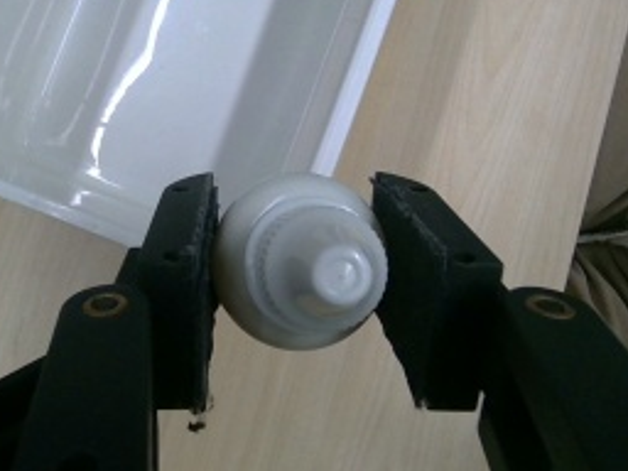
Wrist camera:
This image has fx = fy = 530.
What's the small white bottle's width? 28 millimetres
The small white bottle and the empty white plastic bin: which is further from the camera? The empty white plastic bin
